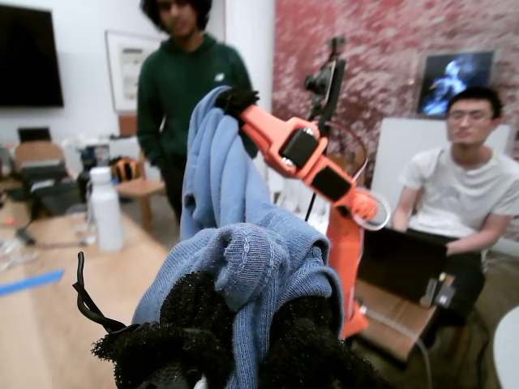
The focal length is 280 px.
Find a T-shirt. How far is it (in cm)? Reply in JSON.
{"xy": [460, 196], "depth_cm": 116.4}
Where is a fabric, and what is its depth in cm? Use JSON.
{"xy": [177, 77], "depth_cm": 104.1}
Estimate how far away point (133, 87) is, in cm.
308.1
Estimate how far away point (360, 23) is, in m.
2.02
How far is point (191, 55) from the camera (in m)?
1.03
